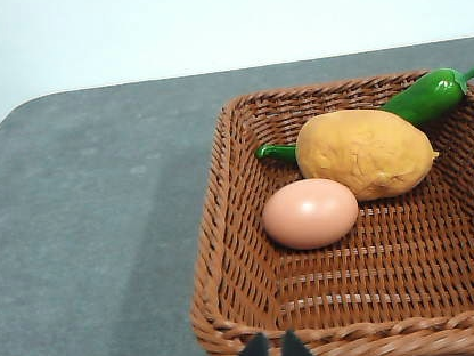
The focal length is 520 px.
Q: Judging by the image, how wide do you think the pale pink egg-shaped fruit located at [311, 211] is? (in centimeters)
A: 5.9 centimeters
Q: need distance the pale pink egg-shaped fruit located at [311, 211] to the knobbly orange-yellow fruit located at [366, 153]
(in centimeters)
A: 5.9 centimeters
Q: Is the brown wicker basket or is the grey table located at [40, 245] the farther one from the camera?
A: The grey table
Q: Between the grey table and the brown wicker basket located at [245, 280], what's the distance? (in centimeters)
A: 19.5 centimeters
Q: Can you tell me whether the green chili pepper or the pale pink egg-shaped fruit located at [311, 211] is closer to the camera?
A: The pale pink egg-shaped fruit
